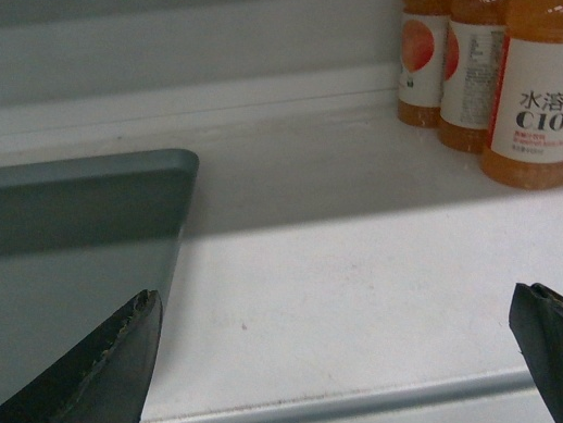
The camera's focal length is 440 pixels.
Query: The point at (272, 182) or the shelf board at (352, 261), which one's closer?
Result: It looks like the shelf board at (352, 261) is nearer.
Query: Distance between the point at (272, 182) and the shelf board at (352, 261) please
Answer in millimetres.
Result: My estimate is 125 mm.
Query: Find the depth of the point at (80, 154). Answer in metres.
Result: Roughly 0.454 m.
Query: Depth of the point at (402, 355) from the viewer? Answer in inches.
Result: That's 8.3 in.
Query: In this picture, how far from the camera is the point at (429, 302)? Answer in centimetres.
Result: I'd say 23.8 cm.
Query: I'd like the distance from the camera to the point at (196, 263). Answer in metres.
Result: Roughly 0.287 m from the viewpoint.
